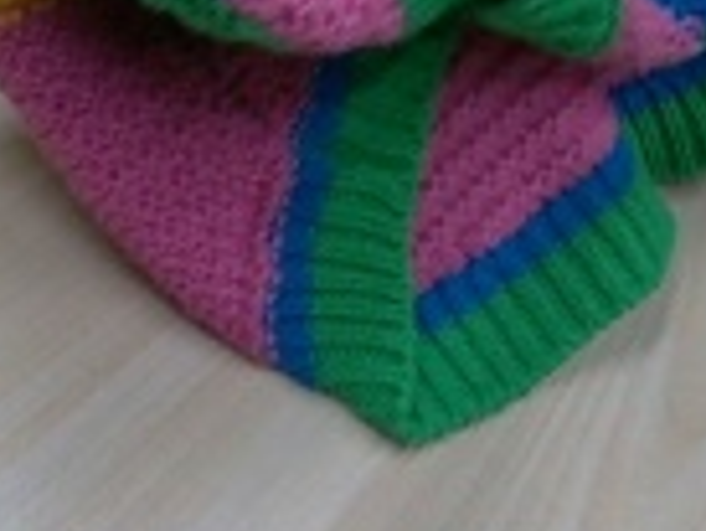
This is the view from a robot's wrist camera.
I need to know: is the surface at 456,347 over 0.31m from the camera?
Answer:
no
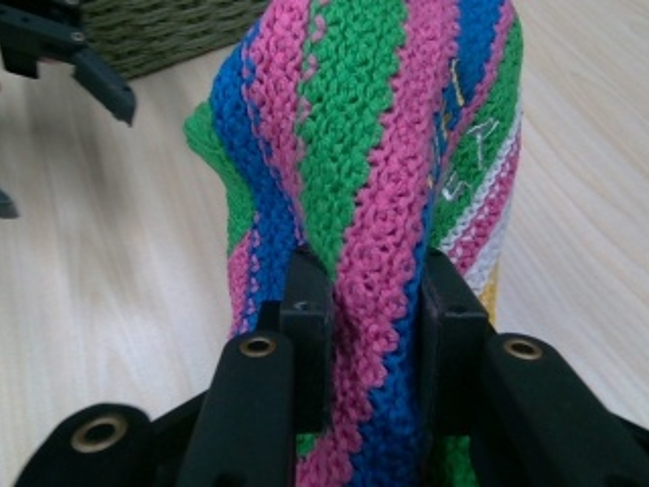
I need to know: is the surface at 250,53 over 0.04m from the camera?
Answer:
yes
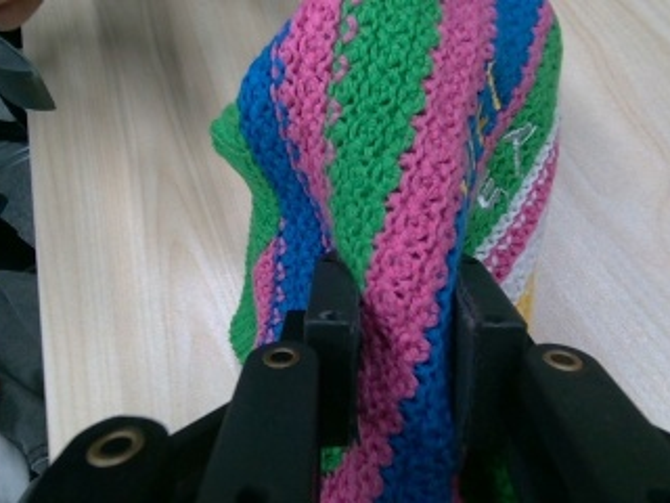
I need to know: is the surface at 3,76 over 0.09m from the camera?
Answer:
yes
